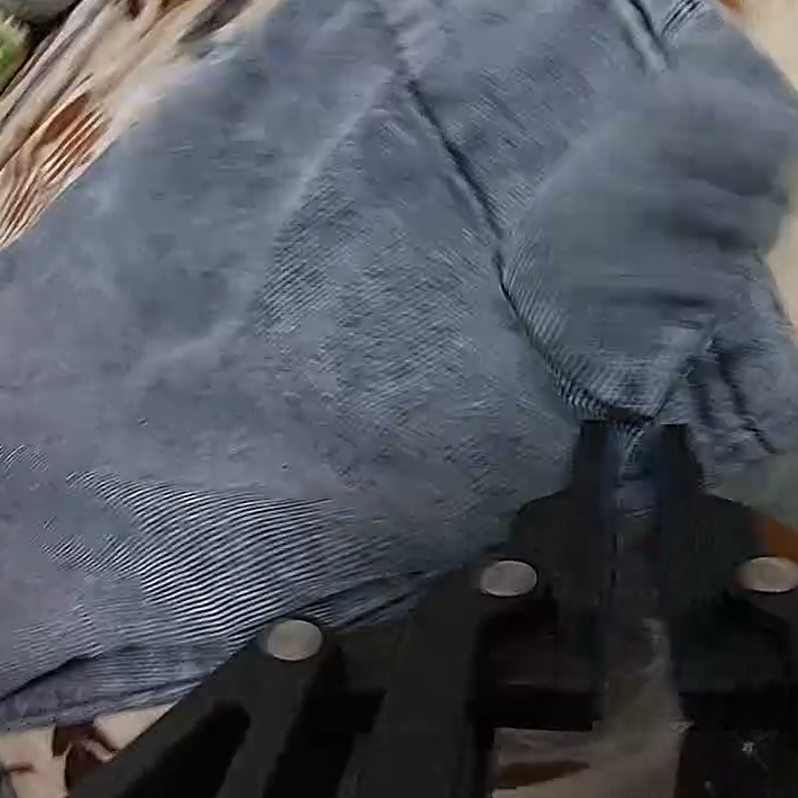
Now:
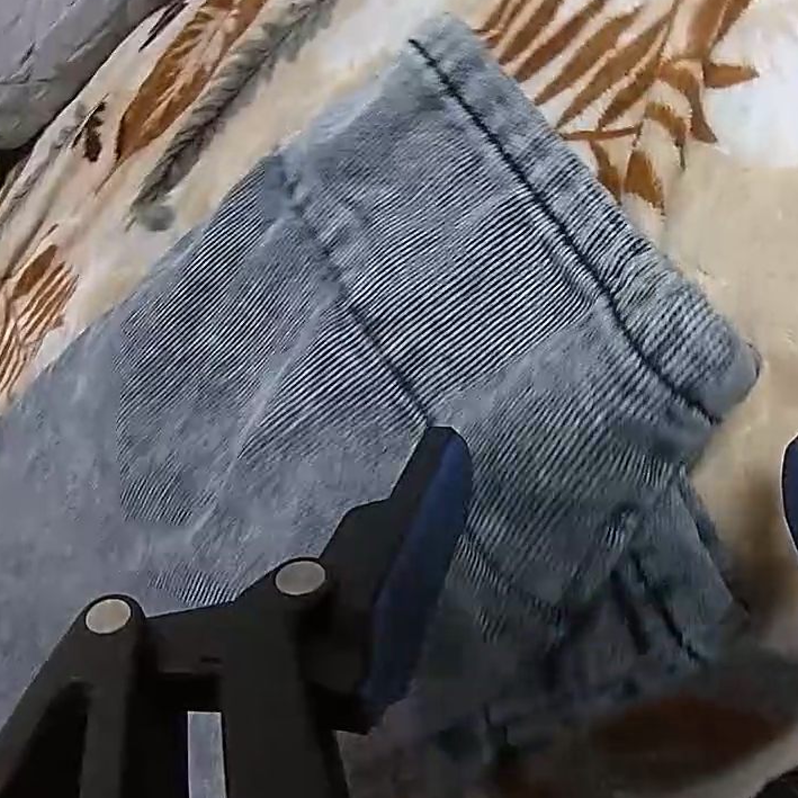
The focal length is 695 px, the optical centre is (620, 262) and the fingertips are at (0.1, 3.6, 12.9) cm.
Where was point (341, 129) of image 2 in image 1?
out of view
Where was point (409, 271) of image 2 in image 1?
[477, 50]
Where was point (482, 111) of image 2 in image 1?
out of view
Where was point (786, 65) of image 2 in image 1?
out of view
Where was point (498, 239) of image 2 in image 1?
[574, 20]
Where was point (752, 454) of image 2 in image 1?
out of view
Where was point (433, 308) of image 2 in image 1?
[498, 87]
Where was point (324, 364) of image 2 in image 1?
[376, 144]
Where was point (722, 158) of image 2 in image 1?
out of view
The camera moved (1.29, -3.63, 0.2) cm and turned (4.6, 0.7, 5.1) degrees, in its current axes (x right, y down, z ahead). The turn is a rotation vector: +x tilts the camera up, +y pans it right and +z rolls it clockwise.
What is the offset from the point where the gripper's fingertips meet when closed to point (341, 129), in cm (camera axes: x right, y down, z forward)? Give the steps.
Match in image 1: out of view, so can't triangulate
Depth ~ 16.4 cm
Right of the camera ~ -7.1 cm
Down from the camera ~ -3.4 cm
From the fingertips = (right, down, depth) - fingertips = (-7.1, -3.4, 16.4) - (0.1, 3.6, 12.9) = (-7.2, -7.0, 3.5) cm
Between the fingers? no
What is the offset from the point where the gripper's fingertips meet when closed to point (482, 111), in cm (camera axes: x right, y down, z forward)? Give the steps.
Match in image 1: out of view, so can't triangulate
Depth ~ 15.7 cm
Right of the camera = (x - centre x) * depth / focal length = (482 - 620) * 15.7 / 695 = -3.1 cm
Down from the camera = (y - centre y) * depth / focal length = (111 - 262) * 15.7 / 695 = -3.4 cm
From the fingertips = (right, down, depth) - fingertips = (-3.1, -3.4, 15.7) - (0.1, 3.6, 12.9) = (-3.2, -7.0, 2.8) cm
Between the fingers? no
